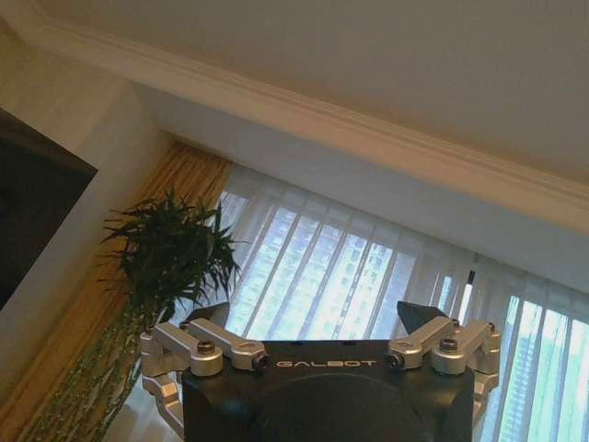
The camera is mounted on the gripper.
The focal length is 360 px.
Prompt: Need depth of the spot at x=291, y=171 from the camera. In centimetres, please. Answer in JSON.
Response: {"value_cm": 245.1}

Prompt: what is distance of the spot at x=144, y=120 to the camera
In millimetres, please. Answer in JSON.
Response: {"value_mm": 2469}

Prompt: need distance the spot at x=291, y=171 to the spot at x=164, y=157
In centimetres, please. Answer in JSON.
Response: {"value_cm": 107.1}

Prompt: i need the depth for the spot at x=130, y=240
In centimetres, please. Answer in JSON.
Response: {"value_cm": 189.0}

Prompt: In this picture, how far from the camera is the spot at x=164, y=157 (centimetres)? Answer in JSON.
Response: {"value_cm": 281.5}

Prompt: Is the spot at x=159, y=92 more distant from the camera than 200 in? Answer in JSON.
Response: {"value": false}

